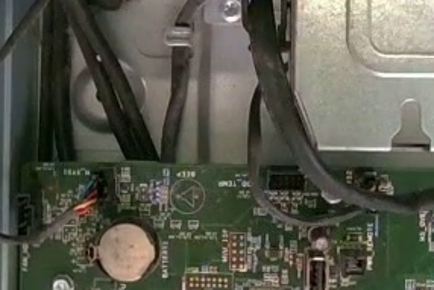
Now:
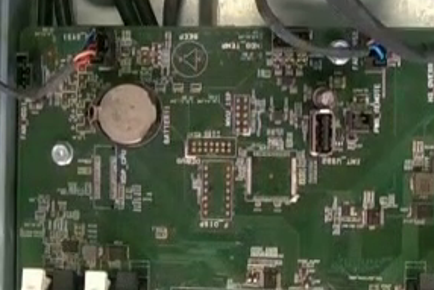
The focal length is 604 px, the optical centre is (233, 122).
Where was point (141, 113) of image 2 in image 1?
[140, 252]
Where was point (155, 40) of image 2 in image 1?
[153, 177]
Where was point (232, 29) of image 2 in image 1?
[229, 167]
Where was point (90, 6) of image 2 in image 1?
[89, 132]
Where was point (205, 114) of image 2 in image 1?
[202, 250]
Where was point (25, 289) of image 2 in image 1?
out of view
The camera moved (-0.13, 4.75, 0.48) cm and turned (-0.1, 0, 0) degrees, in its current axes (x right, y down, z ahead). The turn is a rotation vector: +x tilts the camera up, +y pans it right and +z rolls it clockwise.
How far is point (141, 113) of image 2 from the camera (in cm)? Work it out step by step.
Same point in image 1: (140, 252)
Lens distortion: small
With the camera's turn undone = (140, 252) rotated by (0.1, 0, 0) degrees = (140, 251)
Parallax in y = 251 - 113 = 138 px
Pixels from centre = 251 - 122 = 129 px
Depth = (focal length * move down - pixels from centre * move ahead) / parallax = (604 * 4.75 - 129 * 0.48) / 138 = (2869 - 61.92) / 138 = 2807.08 / 138 = 20.3 cm
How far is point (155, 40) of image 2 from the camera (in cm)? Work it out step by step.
Same point in image 1: (153, 177)
Lens distortion: small
With the camera's turn undone = (153, 177) rotated by (0.1, 0, 0) degrees = (153, 176)
Parallax in y = 176 - 40 = 136 px
Pixels from centre = 176 - 122 = 54 px
Depth = (focal length * move down - pixels from centre * move ahead) / parallax = (604 * 4.75 - 54 * 0.48) / 136 = (2869 - 25.92) / 136 = 2843.08 / 136 = 20.9 cm
